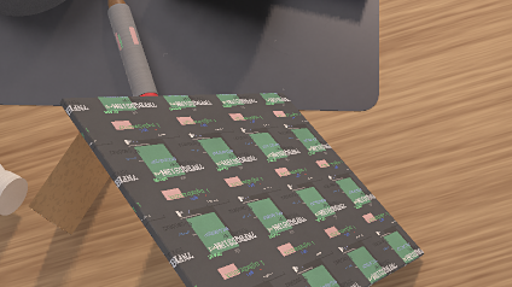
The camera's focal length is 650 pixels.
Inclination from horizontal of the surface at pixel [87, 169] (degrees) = 90°
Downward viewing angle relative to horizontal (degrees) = 67°
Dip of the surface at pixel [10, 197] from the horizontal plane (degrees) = 90°
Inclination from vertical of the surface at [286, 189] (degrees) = 39°
